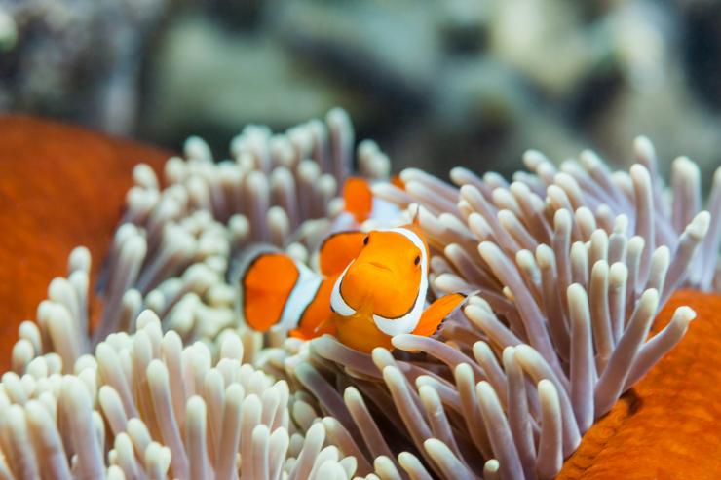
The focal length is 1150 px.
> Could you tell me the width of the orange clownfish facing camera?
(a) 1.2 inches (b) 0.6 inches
a
